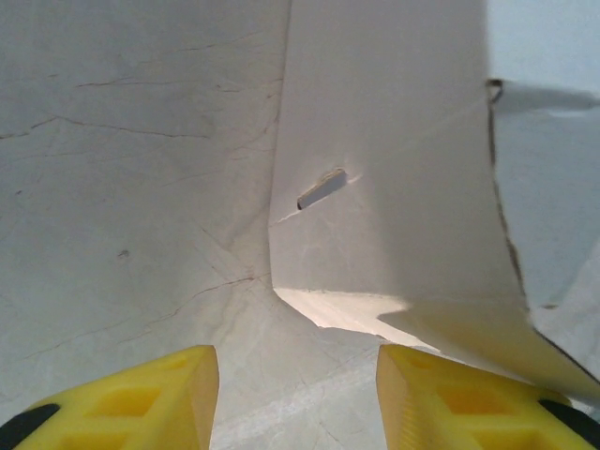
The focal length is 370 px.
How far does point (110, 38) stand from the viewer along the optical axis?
0.157 m

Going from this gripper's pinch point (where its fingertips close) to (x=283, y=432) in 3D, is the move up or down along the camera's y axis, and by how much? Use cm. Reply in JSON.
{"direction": "down", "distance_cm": 5.7}

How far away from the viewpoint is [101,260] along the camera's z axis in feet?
0.479

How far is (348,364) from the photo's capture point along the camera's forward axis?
0.589ft

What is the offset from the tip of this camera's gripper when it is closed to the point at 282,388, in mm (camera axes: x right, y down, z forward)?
(-6, 39, 74)

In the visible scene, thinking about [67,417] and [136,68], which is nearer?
[67,417]

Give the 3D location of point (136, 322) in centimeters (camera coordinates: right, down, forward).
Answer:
(-6.4, 3.9, 14.8)

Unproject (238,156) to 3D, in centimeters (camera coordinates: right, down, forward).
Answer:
(-2.6, -3.3, 17.2)

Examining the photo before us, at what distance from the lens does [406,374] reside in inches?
2.89

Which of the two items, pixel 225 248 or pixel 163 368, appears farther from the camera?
pixel 225 248

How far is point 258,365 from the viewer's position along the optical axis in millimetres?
164

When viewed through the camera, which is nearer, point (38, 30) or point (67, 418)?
point (67, 418)

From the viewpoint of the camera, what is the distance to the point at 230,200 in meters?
0.168

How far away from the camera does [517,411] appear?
0.061 m

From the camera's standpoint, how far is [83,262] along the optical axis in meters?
0.144

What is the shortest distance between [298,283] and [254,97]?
3.80 inches

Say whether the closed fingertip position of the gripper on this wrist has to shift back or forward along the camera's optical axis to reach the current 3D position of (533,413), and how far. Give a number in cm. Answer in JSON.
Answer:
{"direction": "back", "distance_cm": 3.3}

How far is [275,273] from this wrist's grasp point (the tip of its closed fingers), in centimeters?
7.0

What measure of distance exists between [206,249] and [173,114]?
0.203ft

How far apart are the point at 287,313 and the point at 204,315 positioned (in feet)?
0.124

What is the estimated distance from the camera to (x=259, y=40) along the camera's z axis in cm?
18.3

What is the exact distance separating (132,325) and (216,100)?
10.6 cm

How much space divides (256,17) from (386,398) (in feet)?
0.593

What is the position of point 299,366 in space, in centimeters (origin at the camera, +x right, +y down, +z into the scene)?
(0.2, 6.5, 17.1)
